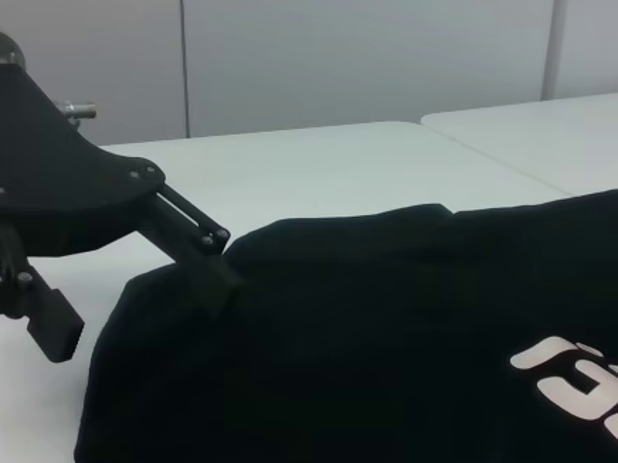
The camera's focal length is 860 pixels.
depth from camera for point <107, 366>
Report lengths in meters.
around 0.400 m

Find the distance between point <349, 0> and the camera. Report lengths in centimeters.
around 91.3 cm

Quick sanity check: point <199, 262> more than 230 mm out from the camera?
yes

